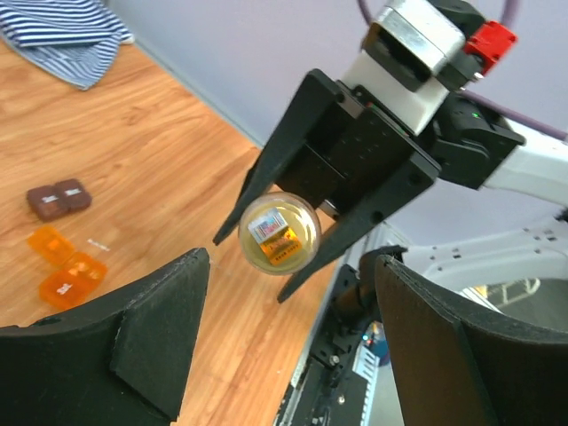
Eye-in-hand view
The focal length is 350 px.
| foreground pick, the bottle vs the orange container at column 67, row 267 | bottle |
| the brown container at column 58, row 198 span across (inches) | 1.6 |
| the brown container at column 58, row 198 observed depth (inches) | 15.7 |
